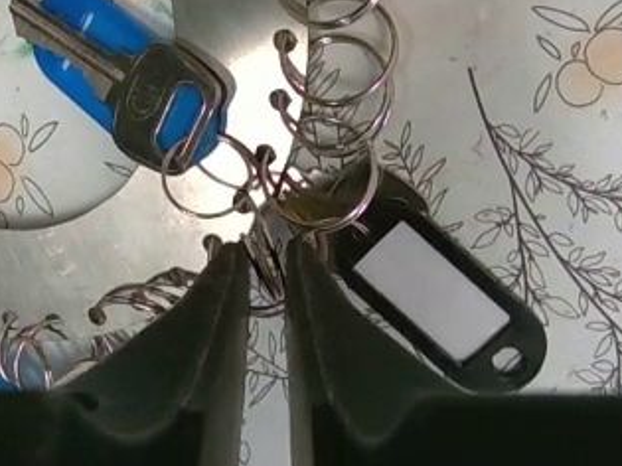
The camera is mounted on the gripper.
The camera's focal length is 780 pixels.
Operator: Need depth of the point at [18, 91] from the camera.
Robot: 17 cm
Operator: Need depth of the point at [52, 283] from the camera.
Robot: 18 cm
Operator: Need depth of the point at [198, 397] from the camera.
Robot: 8 cm
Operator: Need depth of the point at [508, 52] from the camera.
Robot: 14 cm
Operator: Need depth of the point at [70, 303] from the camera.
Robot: 18 cm
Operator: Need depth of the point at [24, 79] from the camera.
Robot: 17 cm
